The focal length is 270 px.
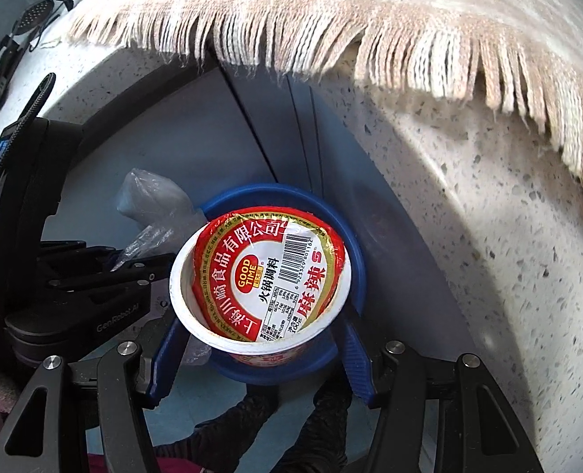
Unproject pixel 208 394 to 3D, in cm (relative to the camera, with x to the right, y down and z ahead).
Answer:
(-27.9, 56.6, 82.0)

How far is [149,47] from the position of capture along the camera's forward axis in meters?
0.102

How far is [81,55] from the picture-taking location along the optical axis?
114mm

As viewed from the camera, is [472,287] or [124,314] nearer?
[472,287]

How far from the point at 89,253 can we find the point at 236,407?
642 mm

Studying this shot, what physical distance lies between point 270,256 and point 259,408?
0.715 m

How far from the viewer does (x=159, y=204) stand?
18.2 cm

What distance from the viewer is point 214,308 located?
0.340 ft

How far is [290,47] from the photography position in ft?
0.243

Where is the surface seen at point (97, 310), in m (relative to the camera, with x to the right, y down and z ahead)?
(-0.079, 0.032, 0.089)

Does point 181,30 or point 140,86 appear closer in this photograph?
point 181,30

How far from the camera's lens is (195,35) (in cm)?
9.0

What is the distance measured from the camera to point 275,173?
37.9 centimetres

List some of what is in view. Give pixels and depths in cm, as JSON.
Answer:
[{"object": "fringed beige cloth", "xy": [333, 1], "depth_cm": 6.5}, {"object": "speckled stone counter", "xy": [466, 204], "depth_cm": 6.1}]

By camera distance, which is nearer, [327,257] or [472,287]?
[472,287]

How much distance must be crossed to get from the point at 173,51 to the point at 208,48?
19 mm

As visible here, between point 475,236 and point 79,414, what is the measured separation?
122mm

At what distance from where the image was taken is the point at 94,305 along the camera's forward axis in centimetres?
9.1
